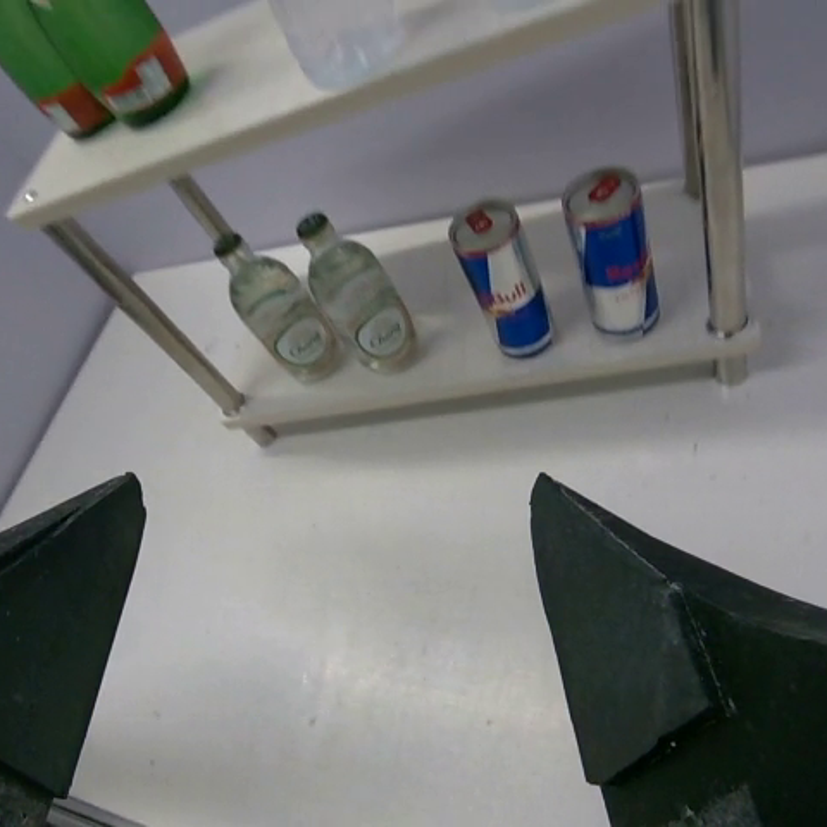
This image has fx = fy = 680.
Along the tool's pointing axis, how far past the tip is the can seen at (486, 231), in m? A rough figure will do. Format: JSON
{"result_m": 0.33}

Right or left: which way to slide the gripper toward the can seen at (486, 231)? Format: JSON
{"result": "right"}

